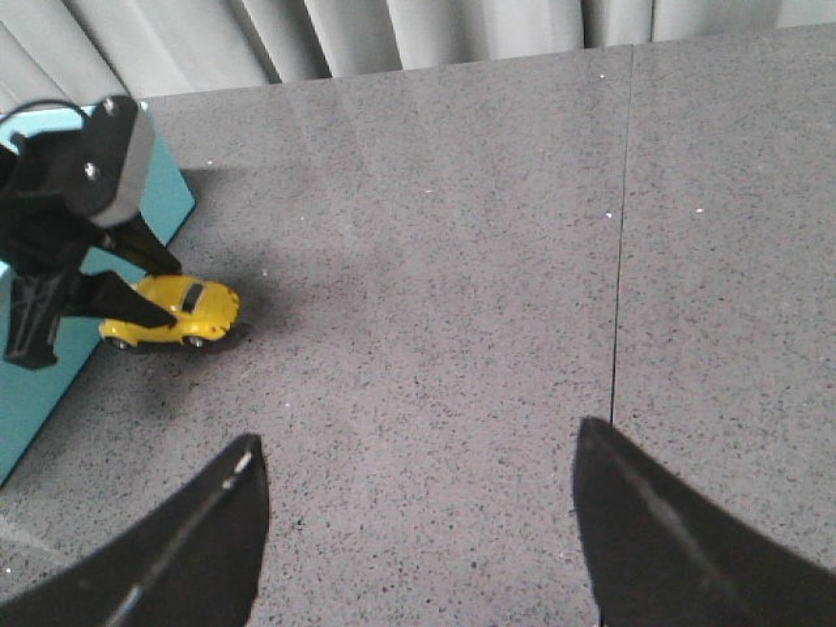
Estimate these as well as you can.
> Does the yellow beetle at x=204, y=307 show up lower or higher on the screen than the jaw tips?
higher
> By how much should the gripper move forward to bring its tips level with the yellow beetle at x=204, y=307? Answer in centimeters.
31.3
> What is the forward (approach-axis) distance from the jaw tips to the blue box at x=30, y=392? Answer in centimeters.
29.4
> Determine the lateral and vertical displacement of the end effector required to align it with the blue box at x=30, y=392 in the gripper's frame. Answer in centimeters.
26.8 left and 14.6 down
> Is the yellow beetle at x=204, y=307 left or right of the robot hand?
left
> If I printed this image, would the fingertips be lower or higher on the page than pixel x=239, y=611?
higher
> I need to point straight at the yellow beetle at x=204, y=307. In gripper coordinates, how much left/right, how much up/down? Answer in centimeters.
14.9 left and 9.0 down
